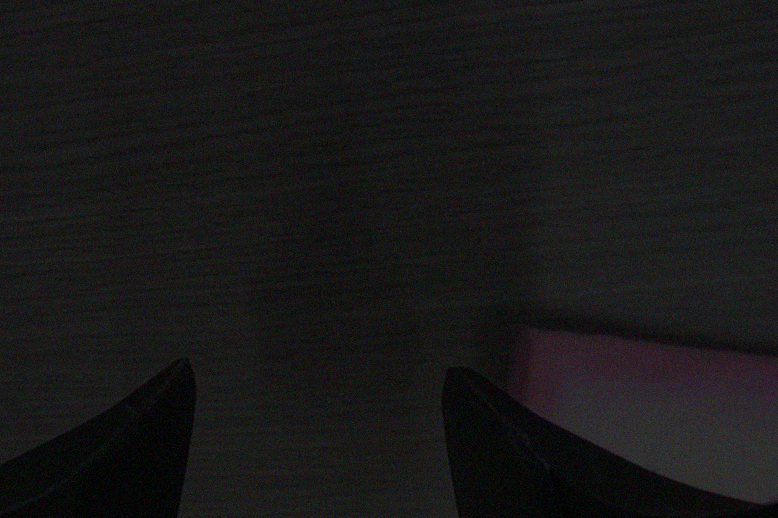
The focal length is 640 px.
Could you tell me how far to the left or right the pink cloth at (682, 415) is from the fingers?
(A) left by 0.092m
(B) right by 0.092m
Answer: B
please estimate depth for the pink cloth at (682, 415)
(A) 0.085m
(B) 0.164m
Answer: B
